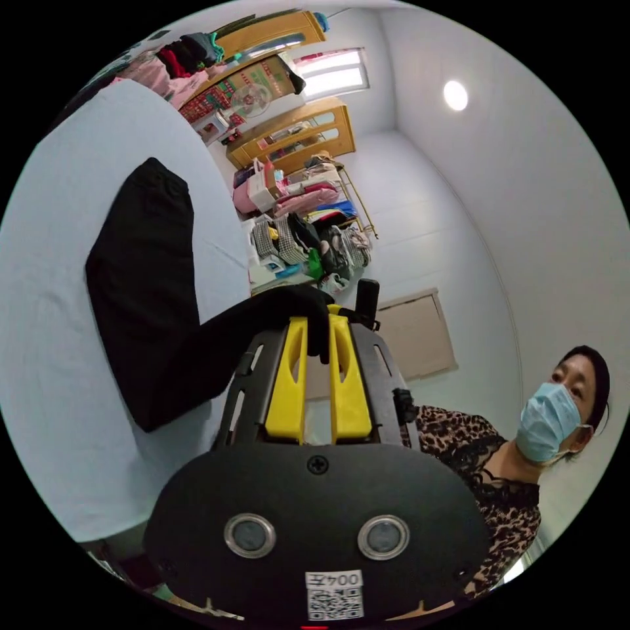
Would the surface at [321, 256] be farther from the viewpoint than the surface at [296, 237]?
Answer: Yes
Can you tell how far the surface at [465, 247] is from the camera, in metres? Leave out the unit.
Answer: 1.85
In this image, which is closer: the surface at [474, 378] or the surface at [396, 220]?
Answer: surface at [474, 378]
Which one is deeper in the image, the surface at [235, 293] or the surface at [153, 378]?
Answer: surface at [235, 293]
